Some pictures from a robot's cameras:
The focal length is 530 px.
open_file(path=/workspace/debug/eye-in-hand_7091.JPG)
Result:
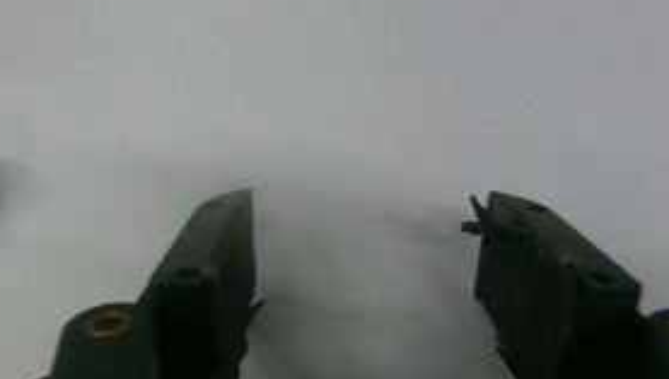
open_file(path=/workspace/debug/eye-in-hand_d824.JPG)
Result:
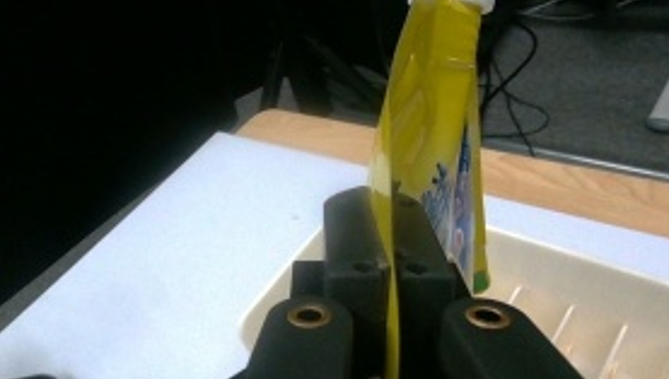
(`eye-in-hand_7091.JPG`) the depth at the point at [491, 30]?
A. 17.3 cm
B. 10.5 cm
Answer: A
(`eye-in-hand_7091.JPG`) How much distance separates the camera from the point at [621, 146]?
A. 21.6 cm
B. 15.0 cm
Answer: B
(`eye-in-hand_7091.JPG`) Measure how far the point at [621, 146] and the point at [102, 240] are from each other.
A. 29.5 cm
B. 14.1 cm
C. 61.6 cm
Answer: B
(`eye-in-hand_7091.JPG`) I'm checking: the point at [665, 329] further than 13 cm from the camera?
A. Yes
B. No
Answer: B
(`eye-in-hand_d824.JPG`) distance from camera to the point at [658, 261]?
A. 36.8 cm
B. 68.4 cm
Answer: A
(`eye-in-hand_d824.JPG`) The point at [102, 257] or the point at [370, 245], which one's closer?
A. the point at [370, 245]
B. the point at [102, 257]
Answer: A
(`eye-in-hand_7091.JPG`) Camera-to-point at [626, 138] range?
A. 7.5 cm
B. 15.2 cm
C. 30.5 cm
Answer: B
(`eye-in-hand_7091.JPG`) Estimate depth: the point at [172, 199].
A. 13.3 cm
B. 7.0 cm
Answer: A
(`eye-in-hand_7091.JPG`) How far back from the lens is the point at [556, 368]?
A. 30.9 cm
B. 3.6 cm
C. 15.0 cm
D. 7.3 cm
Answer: D
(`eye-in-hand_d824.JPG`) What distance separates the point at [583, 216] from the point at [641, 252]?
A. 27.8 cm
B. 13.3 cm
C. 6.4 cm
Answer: C
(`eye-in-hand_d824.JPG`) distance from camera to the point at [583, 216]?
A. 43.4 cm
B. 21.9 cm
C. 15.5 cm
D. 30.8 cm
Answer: A
